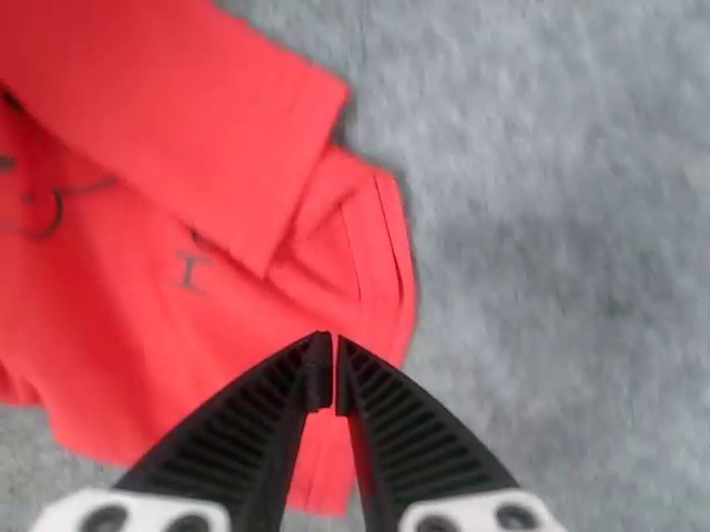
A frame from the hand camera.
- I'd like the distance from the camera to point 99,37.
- 7.1 inches
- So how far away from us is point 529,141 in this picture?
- 8.1 inches
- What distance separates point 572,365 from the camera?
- 9.1 inches
